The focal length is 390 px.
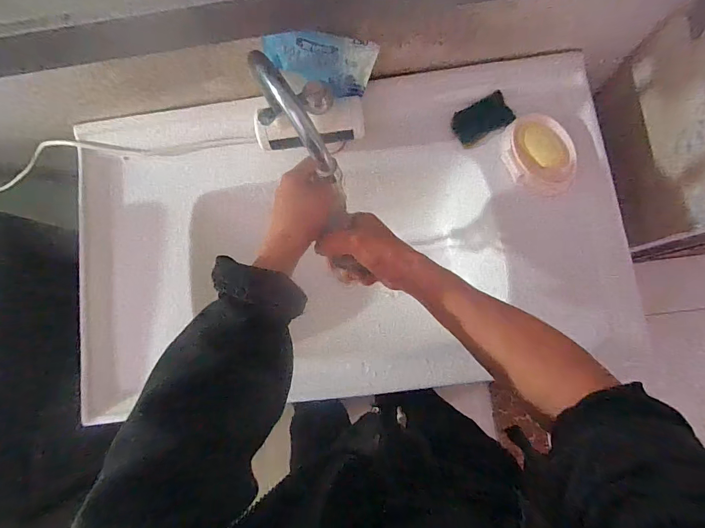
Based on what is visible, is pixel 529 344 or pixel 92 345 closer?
pixel 529 344

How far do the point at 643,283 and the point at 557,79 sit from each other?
106.6 centimetres

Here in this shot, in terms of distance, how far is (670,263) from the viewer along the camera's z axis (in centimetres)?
123.6

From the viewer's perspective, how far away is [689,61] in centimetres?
49.2

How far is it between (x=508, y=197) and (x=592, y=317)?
0.207m

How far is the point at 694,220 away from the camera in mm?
517

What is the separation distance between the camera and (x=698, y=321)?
1.238 metres

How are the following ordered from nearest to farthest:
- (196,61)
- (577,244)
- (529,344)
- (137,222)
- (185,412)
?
(185,412) < (529,344) < (196,61) < (577,244) < (137,222)

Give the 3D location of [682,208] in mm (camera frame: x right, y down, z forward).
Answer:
(457, -77, 533)

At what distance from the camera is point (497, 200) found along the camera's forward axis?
0.585 meters

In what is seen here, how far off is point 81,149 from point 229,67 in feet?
0.918

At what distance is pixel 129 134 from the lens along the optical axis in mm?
607

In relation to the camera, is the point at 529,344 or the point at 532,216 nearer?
the point at 529,344

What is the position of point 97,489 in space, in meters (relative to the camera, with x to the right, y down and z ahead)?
(-0.172, 0.152, 0.260)

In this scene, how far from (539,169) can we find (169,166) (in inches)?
22.50

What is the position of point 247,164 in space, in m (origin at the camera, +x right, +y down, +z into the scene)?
(-0.169, -0.160, 0.622)

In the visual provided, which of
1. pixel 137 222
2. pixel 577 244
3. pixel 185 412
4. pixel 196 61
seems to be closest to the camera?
pixel 185 412

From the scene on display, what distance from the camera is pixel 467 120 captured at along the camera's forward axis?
23.35 inches

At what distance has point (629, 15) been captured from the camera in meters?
0.634

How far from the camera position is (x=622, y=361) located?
20.95 inches

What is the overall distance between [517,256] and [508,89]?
0.834ft

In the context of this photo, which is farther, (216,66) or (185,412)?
(216,66)

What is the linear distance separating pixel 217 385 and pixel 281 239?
155 millimetres
